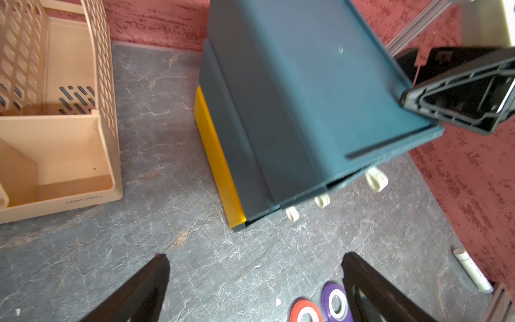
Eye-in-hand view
shift to point the jaws at the purple roll (cm):
13.3 to the right, then 23.8 down
tool tip to the purple roll along axis (cm):
11.9
the beige file organizer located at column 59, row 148 L/R of the gripper:
left
the beige file organizer forward offset from the gripper tips along the gripper's pointing direction (cm):
13.0
